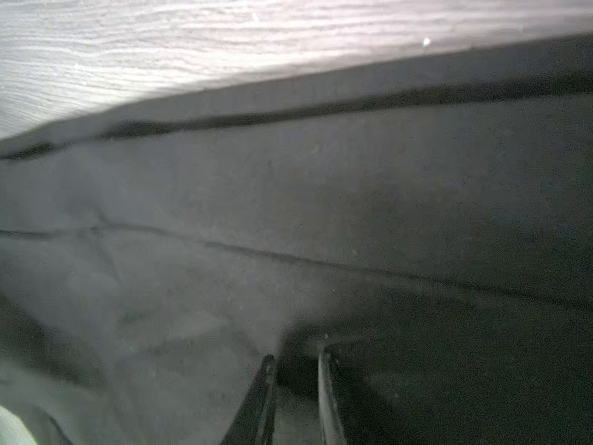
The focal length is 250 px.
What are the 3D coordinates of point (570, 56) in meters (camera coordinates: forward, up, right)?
(0.059, 0.038, 0.067)

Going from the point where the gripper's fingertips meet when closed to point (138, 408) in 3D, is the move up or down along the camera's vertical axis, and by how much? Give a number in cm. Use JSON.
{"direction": "down", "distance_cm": 4.1}

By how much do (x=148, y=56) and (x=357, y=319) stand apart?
154 mm

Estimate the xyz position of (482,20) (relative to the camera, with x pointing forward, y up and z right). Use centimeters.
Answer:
(6.8, 5.2, 5.1)

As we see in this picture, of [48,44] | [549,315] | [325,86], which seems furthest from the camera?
[48,44]

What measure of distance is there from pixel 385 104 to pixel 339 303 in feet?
0.204

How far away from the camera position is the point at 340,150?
83 millimetres

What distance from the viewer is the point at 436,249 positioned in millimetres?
72

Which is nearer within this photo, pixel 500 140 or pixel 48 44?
pixel 500 140

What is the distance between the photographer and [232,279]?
0.337ft

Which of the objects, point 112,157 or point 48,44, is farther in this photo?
point 48,44

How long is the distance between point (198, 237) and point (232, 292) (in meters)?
0.026

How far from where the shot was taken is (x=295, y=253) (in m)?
0.091

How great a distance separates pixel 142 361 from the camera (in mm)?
129

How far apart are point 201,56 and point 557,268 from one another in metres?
0.144

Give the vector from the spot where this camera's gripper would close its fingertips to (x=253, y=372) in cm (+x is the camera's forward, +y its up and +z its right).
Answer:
(1.1, -0.8, -2.1)

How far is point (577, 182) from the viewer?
58mm

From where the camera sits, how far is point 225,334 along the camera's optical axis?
108 millimetres

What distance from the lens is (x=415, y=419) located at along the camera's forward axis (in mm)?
77

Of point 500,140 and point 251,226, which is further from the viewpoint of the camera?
point 251,226

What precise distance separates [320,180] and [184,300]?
80mm

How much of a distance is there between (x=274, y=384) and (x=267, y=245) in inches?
1.74

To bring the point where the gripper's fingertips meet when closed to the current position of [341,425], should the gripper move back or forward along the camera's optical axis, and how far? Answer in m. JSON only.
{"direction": "back", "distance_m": 0.031}

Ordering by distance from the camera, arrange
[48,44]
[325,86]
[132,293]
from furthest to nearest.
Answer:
1. [48,44]
2. [132,293]
3. [325,86]

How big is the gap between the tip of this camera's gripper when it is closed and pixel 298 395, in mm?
12

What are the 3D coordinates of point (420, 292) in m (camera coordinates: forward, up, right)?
(0.074, -0.020, 0.038)

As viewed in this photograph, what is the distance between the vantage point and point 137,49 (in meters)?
0.134
